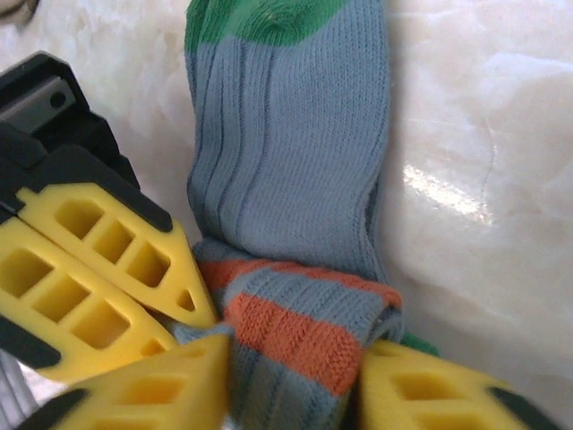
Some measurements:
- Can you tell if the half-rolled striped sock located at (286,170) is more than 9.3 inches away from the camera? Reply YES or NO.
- NO
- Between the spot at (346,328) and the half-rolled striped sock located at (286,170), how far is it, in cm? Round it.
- Somewhere around 6 centimeters.
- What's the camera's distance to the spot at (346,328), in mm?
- Roughly 73 millimeters from the viewpoint.
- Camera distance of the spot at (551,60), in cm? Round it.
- Looks like 9 centimeters.
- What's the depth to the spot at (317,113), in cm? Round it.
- 11 centimeters from the camera.
